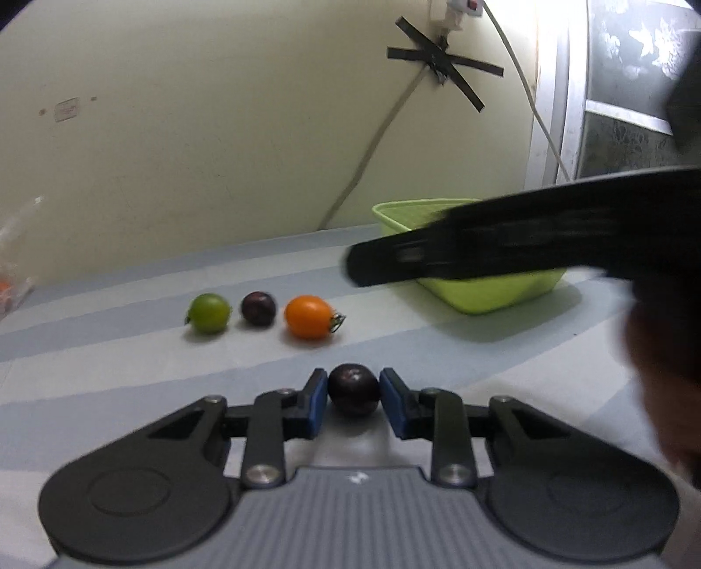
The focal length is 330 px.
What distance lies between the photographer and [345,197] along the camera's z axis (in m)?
0.436

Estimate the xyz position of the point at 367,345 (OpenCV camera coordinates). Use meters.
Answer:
(0.006, 0.030, 0.215)

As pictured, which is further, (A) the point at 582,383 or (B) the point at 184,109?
(B) the point at 184,109

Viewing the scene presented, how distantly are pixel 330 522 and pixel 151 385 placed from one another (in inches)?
6.94

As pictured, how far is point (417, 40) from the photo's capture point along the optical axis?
34.4cm

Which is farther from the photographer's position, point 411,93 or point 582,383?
point 411,93

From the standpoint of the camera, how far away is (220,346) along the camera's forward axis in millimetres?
207

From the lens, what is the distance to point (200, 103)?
29.1 centimetres

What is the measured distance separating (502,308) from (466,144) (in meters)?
0.344

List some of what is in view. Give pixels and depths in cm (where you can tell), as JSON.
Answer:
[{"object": "green tomato", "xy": [209, 313], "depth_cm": 20.8}, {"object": "dark purple fruit", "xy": [354, 390], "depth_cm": 14.4}, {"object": "basket", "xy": [482, 298], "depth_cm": 23.3}, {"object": "taped cable", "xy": [438, 57]}, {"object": "orange tomato", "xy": [309, 322], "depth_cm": 20.7}]

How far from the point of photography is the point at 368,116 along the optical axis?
0.387m

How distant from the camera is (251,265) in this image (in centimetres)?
32.7

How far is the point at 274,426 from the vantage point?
0.270 ft

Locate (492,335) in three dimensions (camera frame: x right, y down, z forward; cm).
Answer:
(9.8, 2.6, 22.6)

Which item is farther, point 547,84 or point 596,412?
point 547,84

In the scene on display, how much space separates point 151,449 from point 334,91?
0.418 metres

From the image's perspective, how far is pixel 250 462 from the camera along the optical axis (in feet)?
0.203

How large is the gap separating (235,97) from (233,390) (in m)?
0.323
